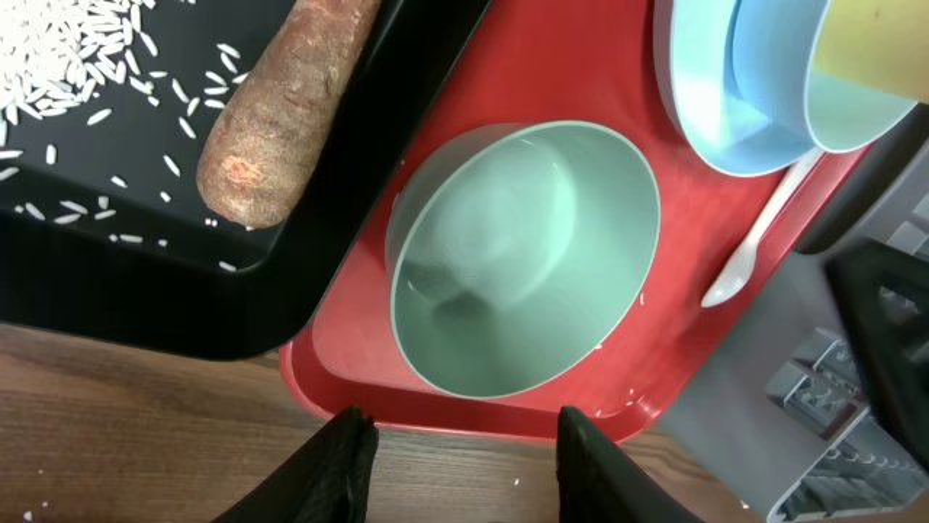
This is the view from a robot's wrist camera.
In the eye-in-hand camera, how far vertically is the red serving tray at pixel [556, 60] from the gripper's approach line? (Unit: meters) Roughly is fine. Up: 0.06 meters.
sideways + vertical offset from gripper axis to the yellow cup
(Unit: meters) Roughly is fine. Right: 0.16 meters, up: 0.07 meters.
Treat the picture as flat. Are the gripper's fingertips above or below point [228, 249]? Below.
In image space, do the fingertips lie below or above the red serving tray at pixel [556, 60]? Below.
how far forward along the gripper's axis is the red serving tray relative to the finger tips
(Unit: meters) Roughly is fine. 0.14 meters.
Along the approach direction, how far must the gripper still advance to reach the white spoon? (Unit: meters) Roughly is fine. 0.21 meters.
